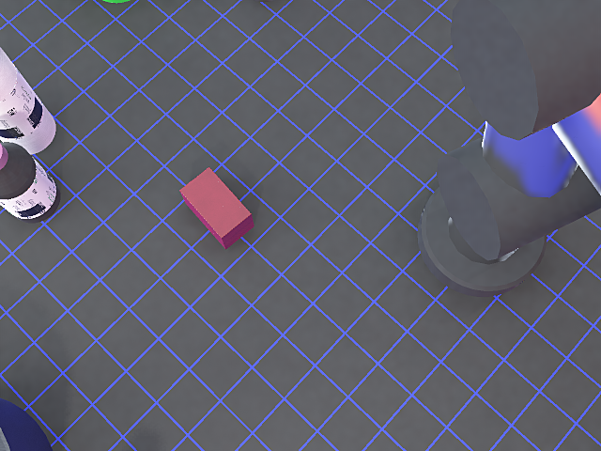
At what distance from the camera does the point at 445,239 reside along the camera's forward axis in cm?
72.8

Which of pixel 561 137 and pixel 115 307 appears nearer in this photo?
pixel 561 137

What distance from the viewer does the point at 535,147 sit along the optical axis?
50.5 centimetres

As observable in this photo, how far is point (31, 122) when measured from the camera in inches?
29.53

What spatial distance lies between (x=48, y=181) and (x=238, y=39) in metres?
0.28

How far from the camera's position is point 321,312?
74.1cm

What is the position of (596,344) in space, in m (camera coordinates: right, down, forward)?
(0.303, 0.122, 0.729)

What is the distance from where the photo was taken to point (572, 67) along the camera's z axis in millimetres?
415

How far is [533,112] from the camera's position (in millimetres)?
428

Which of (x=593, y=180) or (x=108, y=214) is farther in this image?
(x=108, y=214)

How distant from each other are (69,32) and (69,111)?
0.343 ft

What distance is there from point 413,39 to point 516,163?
35.9cm

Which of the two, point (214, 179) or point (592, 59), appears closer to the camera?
point (592, 59)

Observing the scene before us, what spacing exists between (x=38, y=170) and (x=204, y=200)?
16.9cm

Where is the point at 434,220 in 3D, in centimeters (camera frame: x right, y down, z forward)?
(13.8, -0.5, 73.5)

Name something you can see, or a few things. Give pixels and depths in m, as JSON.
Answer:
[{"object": "block", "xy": [217, 208], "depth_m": 0.733}]

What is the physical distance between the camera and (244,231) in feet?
2.49

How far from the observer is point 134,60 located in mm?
835
